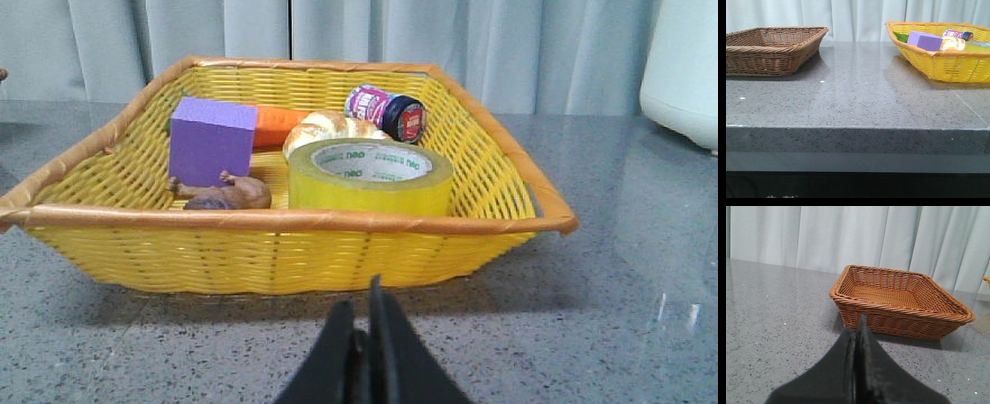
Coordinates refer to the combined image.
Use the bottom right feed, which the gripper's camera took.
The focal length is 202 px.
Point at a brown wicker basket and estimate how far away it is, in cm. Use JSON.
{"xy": [903, 311], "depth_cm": 30.5}
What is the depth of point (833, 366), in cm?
7.2
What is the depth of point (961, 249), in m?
0.76
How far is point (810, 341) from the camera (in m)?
0.31
